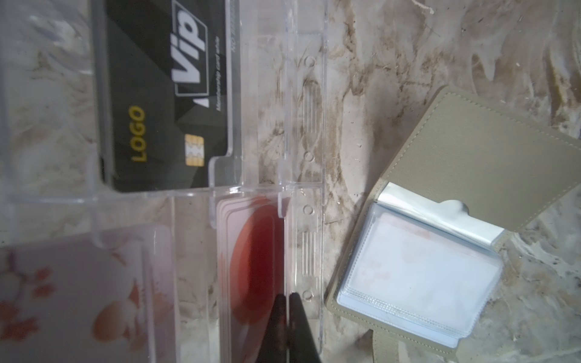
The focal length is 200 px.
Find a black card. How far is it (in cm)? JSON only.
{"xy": [162, 103], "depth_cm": 6.5}
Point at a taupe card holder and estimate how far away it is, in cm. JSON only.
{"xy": [477, 155], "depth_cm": 11.5}
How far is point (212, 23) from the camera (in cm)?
8.0
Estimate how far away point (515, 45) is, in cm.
13.6
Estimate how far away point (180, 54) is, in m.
0.070
